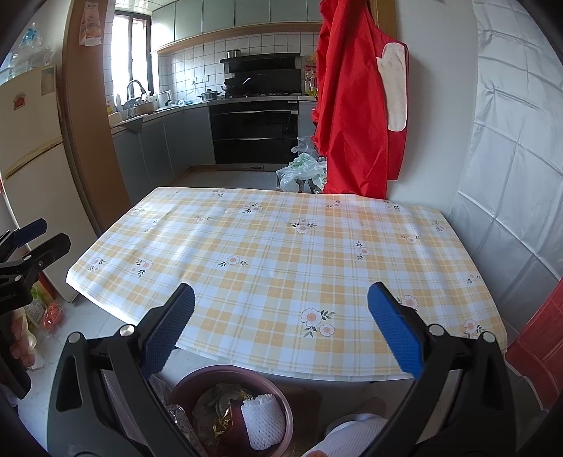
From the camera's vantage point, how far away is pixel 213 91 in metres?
2.14

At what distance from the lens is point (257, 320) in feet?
1.22

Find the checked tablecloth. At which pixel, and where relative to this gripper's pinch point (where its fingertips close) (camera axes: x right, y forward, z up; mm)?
(282, 246), offset (-1, 410, -17)

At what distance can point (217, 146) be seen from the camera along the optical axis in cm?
214.4

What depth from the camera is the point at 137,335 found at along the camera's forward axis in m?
0.06

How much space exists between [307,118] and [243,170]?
87.7cm

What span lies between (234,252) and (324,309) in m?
0.26

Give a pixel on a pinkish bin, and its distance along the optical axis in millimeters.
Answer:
[282, 397], 328 millimeters

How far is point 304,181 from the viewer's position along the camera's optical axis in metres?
1.39

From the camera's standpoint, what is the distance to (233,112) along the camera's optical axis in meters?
1.90

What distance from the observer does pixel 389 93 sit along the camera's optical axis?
49.0 centimetres

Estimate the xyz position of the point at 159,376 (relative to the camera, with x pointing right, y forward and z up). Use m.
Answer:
(-0.497, 0.614, -0.615)

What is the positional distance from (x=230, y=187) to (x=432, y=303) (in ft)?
6.00

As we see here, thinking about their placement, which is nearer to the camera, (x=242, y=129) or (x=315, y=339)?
(x=315, y=339)

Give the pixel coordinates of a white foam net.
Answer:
(262,424)

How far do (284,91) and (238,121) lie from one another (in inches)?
26.03

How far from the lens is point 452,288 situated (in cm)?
38.9

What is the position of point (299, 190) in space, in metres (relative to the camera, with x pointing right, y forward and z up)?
(0.113, 1.422, 0.233)

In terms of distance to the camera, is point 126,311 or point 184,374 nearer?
point 126,311

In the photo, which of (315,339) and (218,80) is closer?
(315,339)
